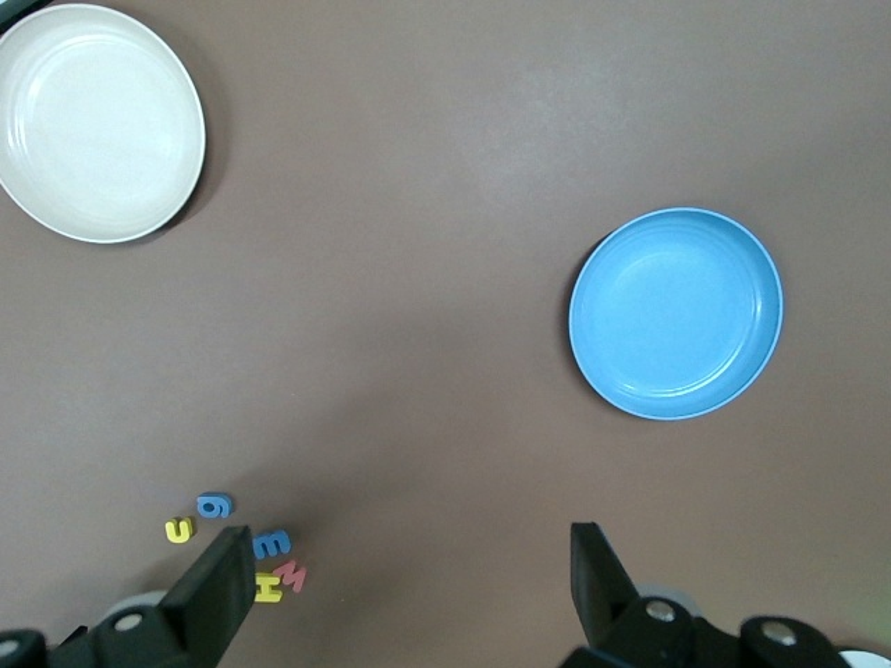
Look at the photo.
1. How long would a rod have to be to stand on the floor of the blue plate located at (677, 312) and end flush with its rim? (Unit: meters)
about 0.020 m
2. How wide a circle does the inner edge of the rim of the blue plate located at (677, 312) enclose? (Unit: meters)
about 0.187 m
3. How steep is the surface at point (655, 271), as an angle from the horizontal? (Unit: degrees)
about 1°
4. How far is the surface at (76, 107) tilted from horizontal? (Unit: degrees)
about 2°
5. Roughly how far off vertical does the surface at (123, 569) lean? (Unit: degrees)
about 90°
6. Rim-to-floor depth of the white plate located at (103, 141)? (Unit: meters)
about 0.013 m
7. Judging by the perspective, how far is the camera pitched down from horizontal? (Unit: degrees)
about 80°
